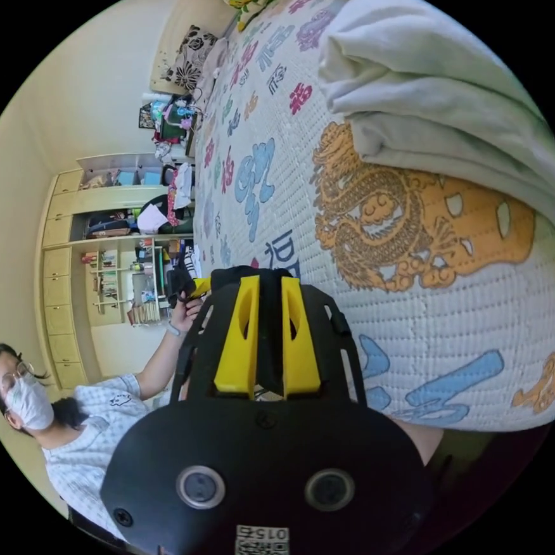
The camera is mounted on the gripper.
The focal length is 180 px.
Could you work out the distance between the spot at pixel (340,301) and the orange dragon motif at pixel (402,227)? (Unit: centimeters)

6.9cm.

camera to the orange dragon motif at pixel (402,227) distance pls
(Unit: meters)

0.087m.

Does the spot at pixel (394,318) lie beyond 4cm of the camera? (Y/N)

Y.

